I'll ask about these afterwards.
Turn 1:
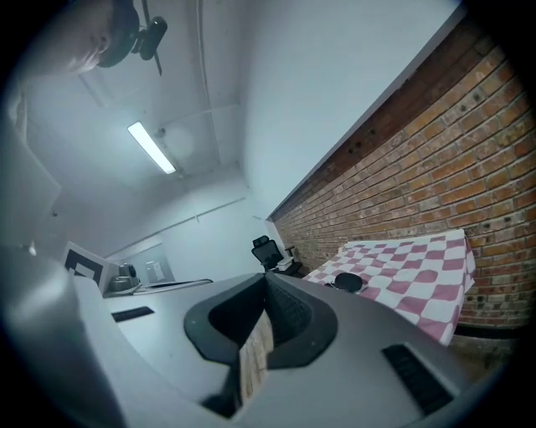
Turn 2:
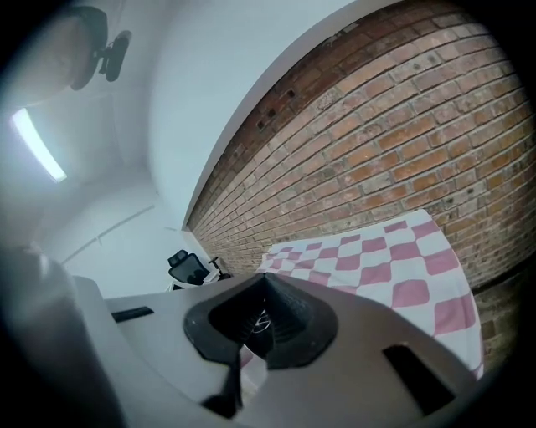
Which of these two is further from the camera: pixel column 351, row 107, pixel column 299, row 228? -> In this photo, of pixel column 351, row 107 and pixel column 299, row 228, the more distant one is pixel column 299, row 228.
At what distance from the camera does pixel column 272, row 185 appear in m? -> From the look of it, pixel column 272, row 185 is 0.65 m from the camera.
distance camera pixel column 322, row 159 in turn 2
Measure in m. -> The scene depth at pixel column 322, row 159 in turn 2 is 0.46 m.
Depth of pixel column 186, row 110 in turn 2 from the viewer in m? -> The z-distance from the camera to pixel column 186, row 110 in turn 2 is 0.56 m.
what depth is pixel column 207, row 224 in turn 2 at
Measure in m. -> Pixel column 207, row 224 in turn 2 has a depth from the camera of 1.43 m.
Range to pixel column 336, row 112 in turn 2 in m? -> From where the picture was taken, pixel column 336, row 112 in turn 2 is about 0.35 m away.
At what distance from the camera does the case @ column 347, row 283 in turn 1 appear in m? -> From the look of it, the case @ column 347, row 283 in turn 1 is 0.47 m from the camera.
